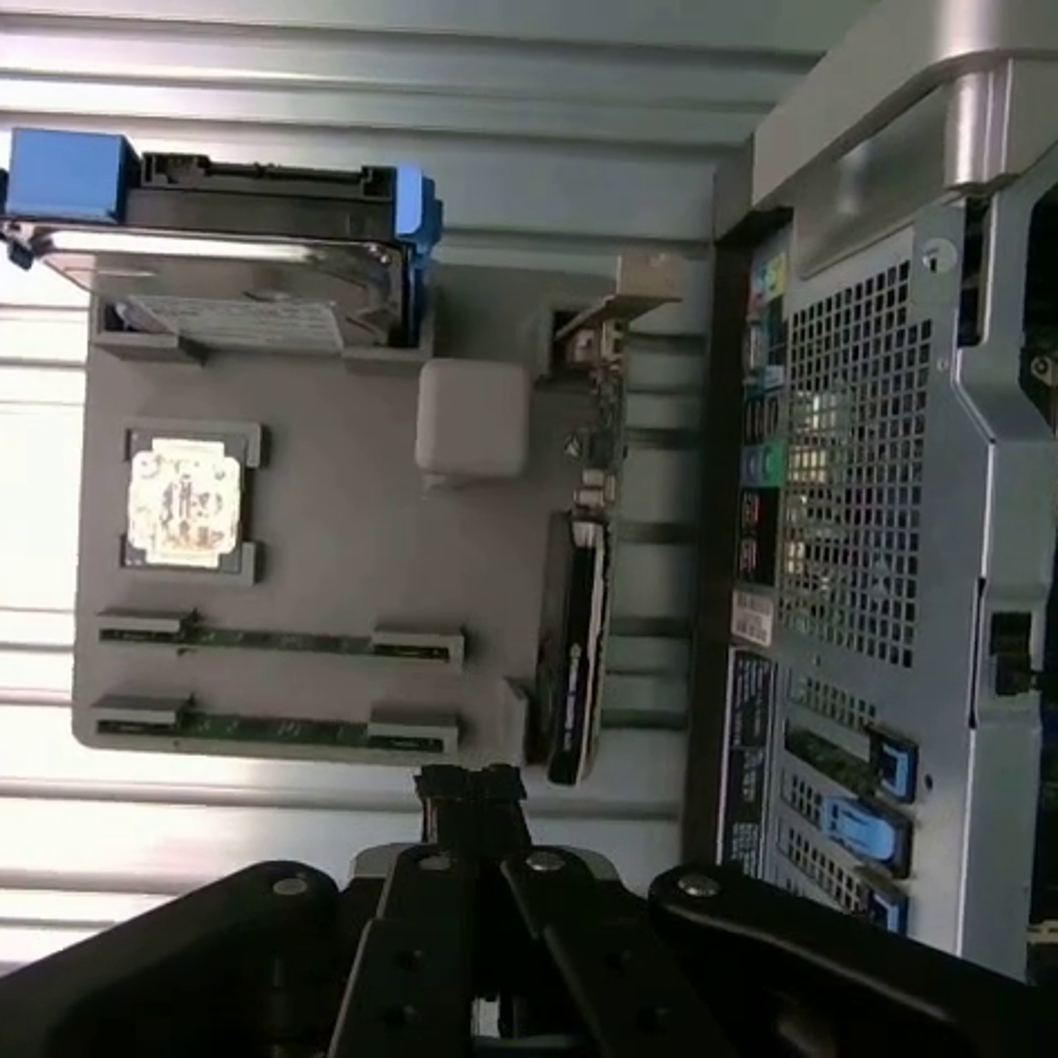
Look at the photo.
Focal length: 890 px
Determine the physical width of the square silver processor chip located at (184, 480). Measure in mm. About 44 mm.
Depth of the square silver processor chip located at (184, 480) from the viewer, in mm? About 347 mm.
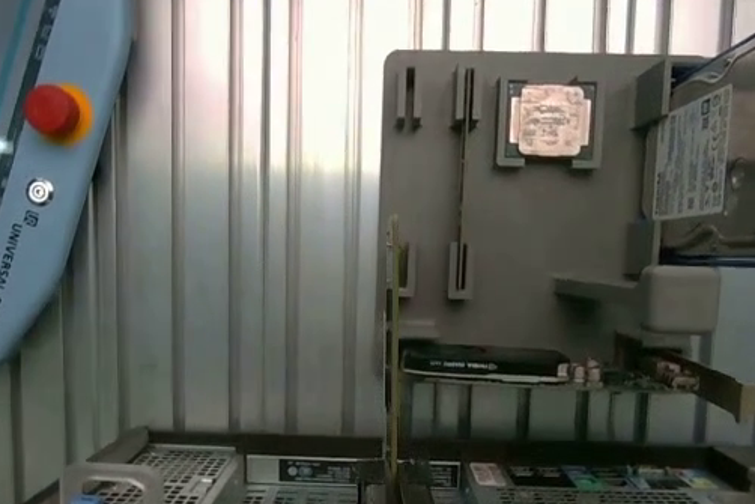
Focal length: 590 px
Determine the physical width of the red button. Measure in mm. About 31 mm.
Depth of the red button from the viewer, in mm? About 345 mm.
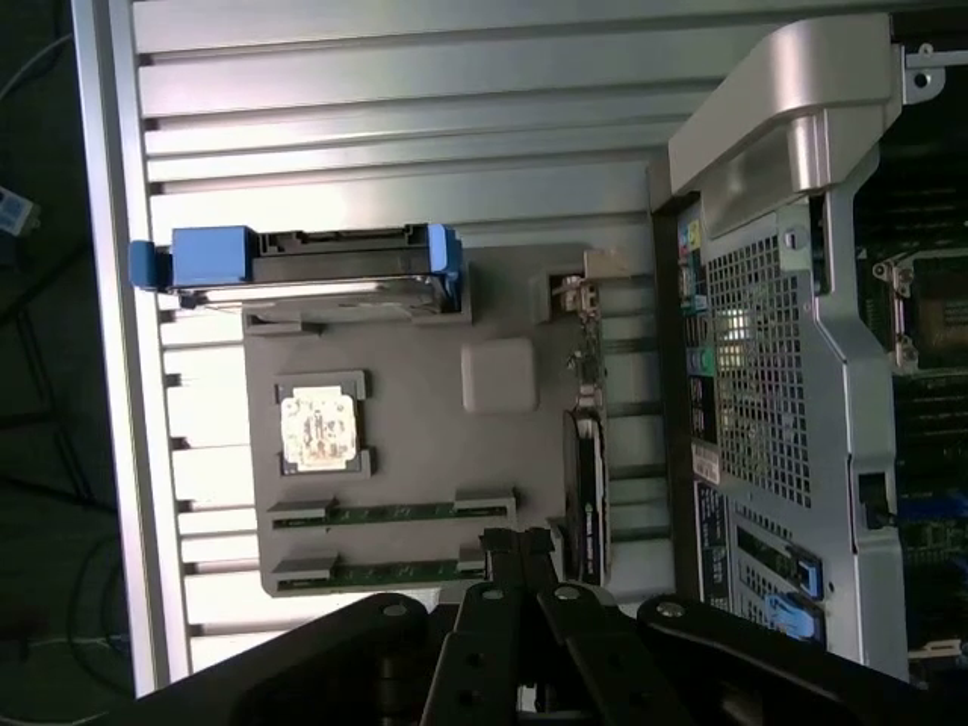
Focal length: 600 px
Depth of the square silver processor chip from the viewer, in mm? About 351 mm.
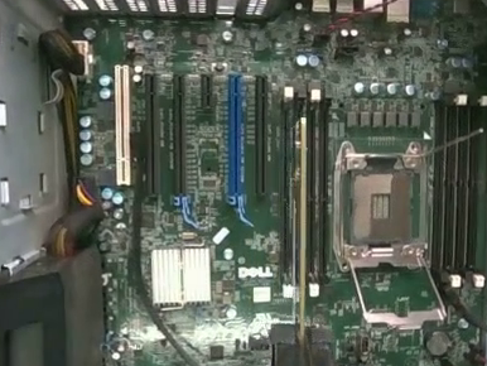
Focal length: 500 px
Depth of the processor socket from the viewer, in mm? About 395 mm.
